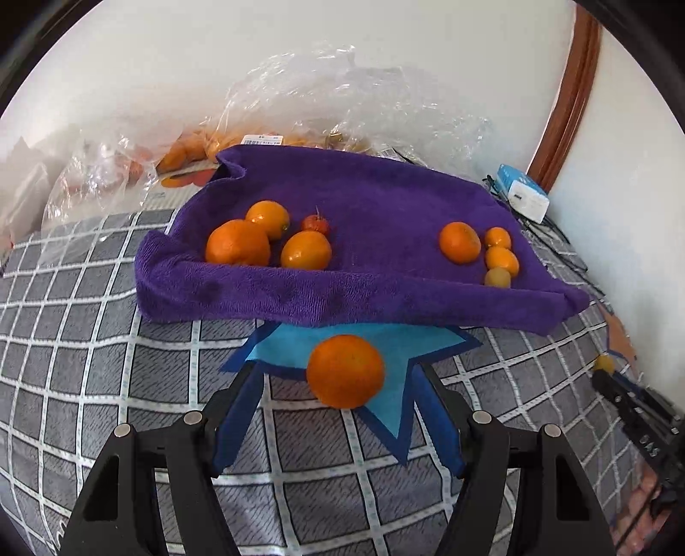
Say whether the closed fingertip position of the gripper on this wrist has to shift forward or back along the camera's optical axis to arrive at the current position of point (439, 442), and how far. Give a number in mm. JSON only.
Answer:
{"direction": "back", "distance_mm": 53}

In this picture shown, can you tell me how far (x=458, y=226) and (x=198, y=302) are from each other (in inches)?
8.51

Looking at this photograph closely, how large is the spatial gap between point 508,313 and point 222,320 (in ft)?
0.689

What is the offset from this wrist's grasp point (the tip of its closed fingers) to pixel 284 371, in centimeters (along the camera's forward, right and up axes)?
(1.0, -3.0, -0.6)

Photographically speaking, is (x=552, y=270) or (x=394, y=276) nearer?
(x=394, y=276)

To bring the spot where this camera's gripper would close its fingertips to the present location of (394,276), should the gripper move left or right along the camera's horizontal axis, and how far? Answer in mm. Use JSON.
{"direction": "right", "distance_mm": 33}

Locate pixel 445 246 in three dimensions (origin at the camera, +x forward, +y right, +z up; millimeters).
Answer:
(219, 96, 46)

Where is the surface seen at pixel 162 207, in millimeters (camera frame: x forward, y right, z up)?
(220, -184, 94)

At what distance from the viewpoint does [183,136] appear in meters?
0.267

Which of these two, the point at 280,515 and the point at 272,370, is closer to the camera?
the point at 280,515

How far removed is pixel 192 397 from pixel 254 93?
0.378 meters

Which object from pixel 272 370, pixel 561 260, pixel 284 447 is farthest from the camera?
pixel 561 260

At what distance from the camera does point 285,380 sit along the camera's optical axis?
0.137m

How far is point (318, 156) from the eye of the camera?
0.882ft

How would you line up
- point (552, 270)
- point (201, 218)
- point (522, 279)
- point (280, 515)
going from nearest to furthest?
point (280, 515), point (201, 218), point (522, 279), point (552, 270)

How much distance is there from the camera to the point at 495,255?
21.9cm

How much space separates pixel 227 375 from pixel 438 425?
0.109m

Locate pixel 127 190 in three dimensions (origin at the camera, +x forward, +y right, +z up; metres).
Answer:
(0.187, -0.214, 0.109)

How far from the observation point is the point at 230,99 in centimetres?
26.9

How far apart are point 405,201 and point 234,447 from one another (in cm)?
29.3

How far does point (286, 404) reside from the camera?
0.421 ft

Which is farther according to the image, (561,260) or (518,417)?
(561,260)

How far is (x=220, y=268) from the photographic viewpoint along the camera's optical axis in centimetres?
13.1

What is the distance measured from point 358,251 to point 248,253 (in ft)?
0.312

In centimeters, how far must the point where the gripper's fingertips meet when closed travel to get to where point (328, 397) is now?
1.7

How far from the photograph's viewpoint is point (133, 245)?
0.564ft

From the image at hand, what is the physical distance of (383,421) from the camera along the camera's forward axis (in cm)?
13.1
